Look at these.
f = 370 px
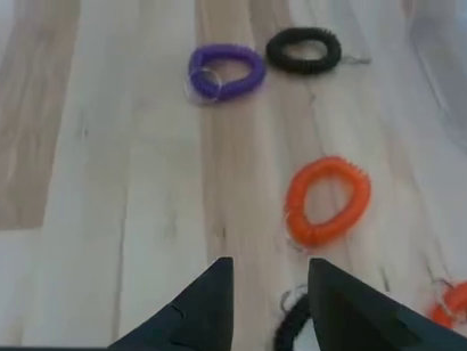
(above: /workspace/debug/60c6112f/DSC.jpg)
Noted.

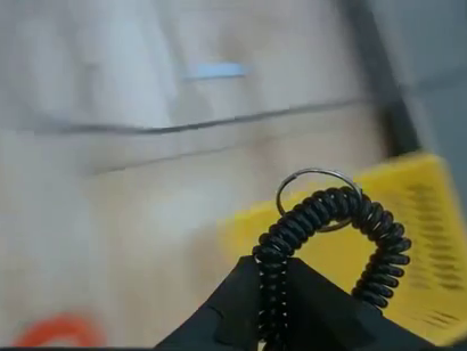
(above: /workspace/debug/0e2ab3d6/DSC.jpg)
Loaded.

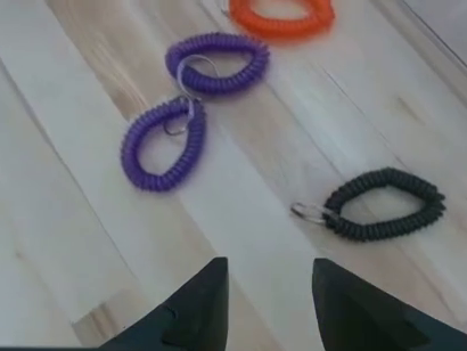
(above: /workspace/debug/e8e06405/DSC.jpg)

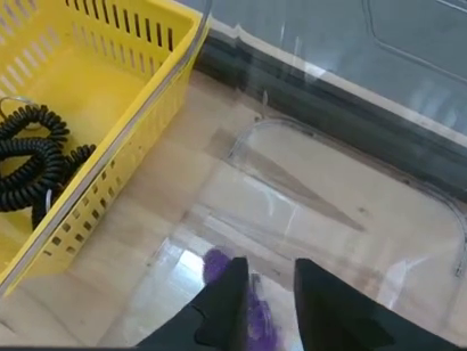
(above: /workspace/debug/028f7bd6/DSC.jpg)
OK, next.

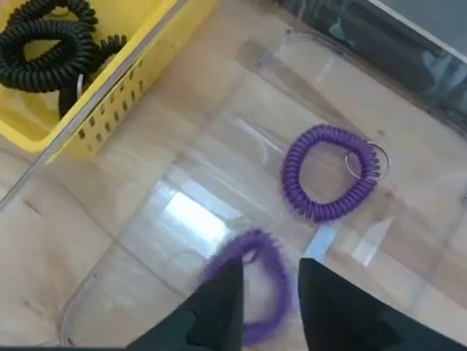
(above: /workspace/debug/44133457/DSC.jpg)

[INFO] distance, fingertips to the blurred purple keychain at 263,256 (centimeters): 7.8
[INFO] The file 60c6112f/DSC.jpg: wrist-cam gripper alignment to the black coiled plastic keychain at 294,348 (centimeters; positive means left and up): (-1.7, -6.8)
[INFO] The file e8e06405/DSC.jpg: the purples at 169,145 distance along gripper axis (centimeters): 11.2
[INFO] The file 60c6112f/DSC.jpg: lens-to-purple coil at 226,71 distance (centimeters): 25.8
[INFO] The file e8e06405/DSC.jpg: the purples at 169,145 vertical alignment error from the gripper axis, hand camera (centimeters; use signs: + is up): 1.5
